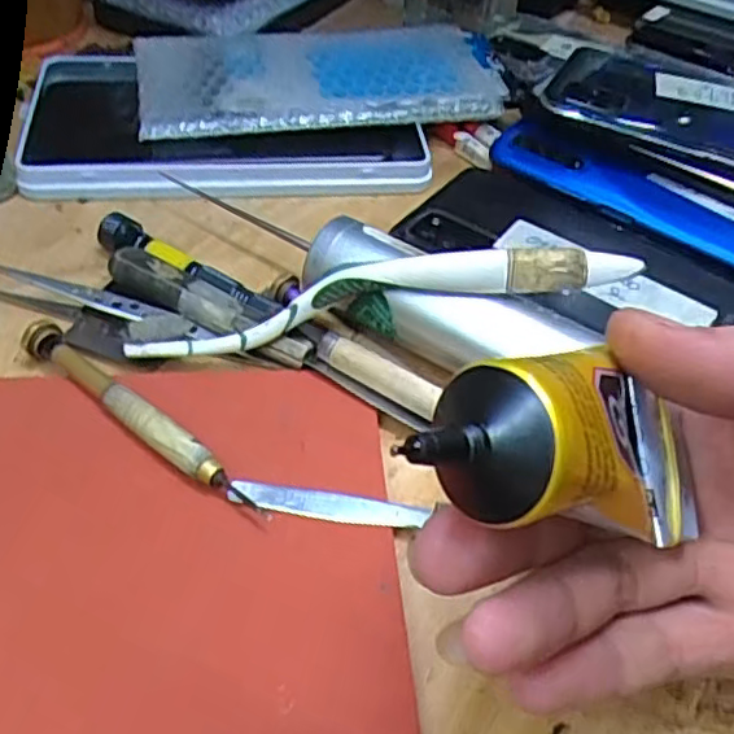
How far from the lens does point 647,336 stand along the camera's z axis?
15.3 centimetres

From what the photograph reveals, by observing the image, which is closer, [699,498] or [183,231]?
[699,498]

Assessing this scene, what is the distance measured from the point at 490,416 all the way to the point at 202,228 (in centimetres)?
22.7

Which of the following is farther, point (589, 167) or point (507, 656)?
point (589, 167)

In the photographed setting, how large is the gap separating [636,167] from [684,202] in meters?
0.026

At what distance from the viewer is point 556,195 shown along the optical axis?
337 mm

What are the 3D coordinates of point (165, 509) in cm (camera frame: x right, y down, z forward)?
(-5.9, 4.1, 22.7)

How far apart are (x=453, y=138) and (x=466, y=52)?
0.053 m

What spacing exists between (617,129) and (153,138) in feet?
0.667

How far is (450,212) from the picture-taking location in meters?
0.323

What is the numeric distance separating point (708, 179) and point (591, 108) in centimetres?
5.8

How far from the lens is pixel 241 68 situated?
0.372 meters

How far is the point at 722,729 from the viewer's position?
20.2 cm

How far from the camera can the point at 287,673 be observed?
197 millimetres

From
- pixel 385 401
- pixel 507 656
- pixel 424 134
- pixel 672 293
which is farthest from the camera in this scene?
pixel 424 134

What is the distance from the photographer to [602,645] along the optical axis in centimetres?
16.9

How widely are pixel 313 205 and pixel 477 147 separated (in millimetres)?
90

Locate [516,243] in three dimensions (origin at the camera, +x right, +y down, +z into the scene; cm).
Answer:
(6.2, -5.1, 32.0)

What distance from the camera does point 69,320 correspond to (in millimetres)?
286

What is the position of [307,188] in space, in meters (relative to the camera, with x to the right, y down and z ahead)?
(-0.026, -0.078, 0.341)

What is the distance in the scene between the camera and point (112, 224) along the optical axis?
30.6 cm

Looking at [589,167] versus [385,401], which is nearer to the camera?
[385,401]

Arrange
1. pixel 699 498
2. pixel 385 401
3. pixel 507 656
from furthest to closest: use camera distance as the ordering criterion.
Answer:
pixel 385 401
pixel 699 498
pixel 507 656
